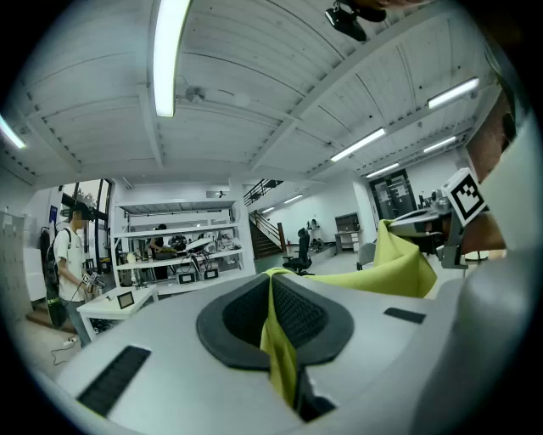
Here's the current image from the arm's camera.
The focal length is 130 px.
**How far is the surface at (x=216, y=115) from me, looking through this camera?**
It's 143.6 centimetres away.

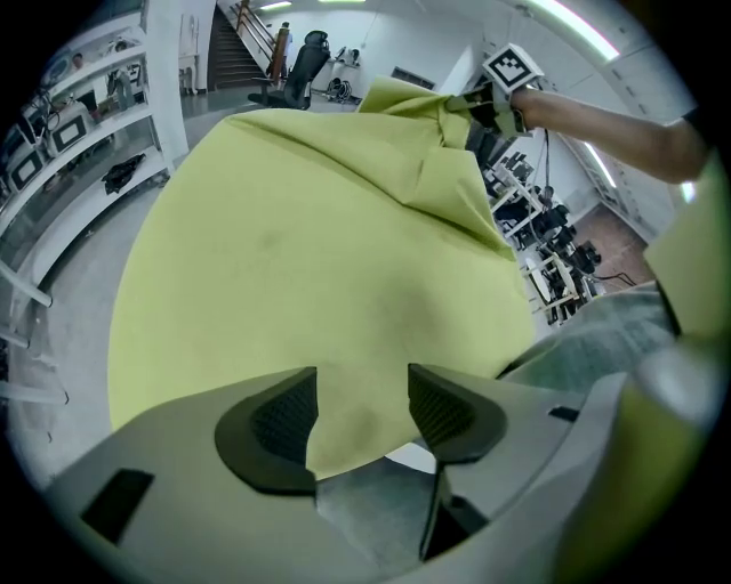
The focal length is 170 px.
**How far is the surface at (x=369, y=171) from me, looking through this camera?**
It's 27.0 centimetres away.

